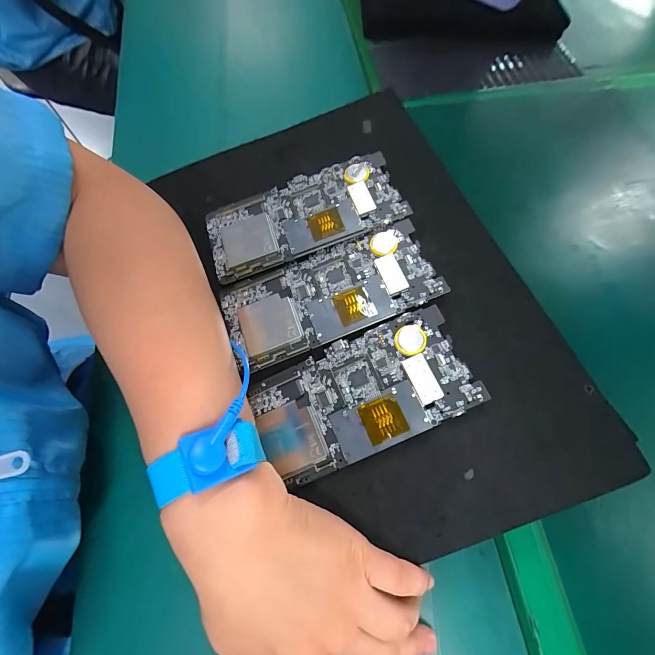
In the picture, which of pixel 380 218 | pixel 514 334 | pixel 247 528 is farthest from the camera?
pixel 380 218

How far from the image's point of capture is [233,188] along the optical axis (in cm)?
27.9

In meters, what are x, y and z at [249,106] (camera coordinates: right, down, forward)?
(-0.209, -0.593, 0.869)

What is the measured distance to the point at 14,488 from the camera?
15.3 centimetres

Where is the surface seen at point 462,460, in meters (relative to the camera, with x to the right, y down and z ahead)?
(0.083, 0.081, 0.198)

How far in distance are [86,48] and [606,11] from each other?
2.879 feet

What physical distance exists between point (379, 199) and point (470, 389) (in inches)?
6.08

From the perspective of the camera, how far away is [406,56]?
1.305 ft

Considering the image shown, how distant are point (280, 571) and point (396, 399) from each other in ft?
0.36

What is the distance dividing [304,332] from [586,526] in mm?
676

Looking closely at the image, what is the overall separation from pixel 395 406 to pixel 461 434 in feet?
0.14

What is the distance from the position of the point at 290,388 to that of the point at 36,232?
17.1 cm

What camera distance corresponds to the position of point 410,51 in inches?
15.33

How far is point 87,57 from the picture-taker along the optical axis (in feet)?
2.17

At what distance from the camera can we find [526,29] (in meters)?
0.36

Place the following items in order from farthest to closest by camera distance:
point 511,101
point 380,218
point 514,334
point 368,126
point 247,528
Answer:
1. point 511,101
2. point 368,126
3. point 380,218
4. point 514,334
5. point 247,528

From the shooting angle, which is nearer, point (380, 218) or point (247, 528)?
point (247, 528)

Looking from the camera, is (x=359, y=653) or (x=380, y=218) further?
(x=380, y=218)

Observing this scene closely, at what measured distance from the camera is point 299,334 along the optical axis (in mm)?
228

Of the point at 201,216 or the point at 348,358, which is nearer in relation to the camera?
the point at 348,358

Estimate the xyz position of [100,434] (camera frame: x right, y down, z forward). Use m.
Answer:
(-0.173, 0.082, 0.248)

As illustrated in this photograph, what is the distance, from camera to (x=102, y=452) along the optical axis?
24.7cm

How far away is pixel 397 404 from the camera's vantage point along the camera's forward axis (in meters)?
0.20
